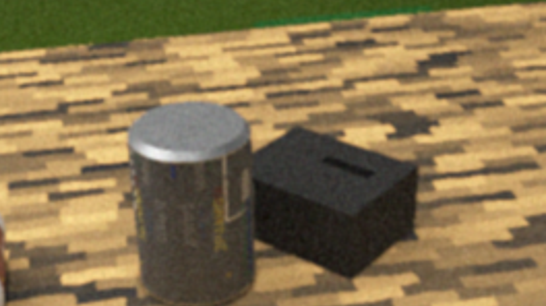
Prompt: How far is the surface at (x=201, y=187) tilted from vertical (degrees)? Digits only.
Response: 0

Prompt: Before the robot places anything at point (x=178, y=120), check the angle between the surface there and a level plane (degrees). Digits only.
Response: 0

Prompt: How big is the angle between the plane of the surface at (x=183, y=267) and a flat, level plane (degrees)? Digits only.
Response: 90

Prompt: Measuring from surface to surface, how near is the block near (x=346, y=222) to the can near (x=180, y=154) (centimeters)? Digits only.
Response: 2

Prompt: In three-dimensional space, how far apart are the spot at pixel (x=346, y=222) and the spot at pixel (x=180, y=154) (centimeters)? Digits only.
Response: 12

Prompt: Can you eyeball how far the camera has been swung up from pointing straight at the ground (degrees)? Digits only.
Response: 62

